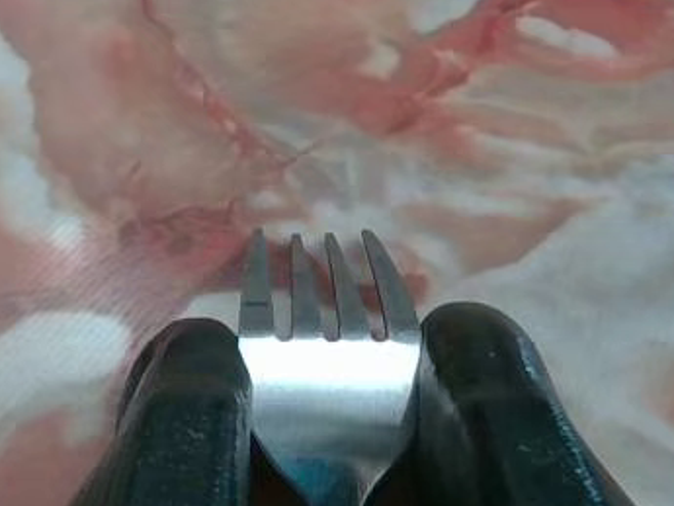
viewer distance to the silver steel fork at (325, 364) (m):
0.107
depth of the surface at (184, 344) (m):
0.099
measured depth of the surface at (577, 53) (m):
0.192
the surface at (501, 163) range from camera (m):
0.160
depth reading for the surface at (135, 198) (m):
0.147
